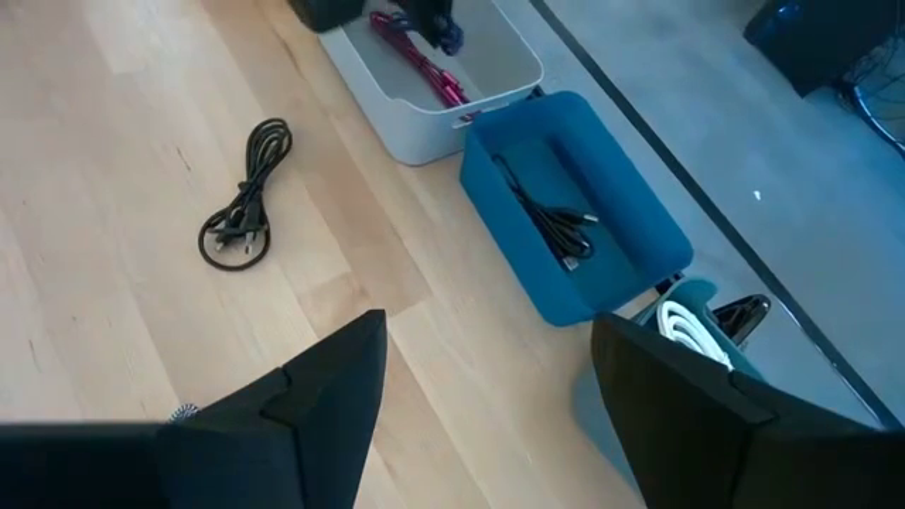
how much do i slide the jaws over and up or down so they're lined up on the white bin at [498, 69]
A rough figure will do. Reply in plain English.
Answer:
In the plane normal to the approach direction, the tool must move to align with the white bin at [498, 69] by 4cm right and 6cm up.
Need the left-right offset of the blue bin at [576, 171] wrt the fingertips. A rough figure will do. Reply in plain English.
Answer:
The side offset from the fingertips to the blue bin at [576, 171] works out to 11cm right.
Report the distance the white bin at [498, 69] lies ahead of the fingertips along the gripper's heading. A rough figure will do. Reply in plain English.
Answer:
The forward distance from the fingertips along the approach axis to the white bin at [498, 69] is 37cm.
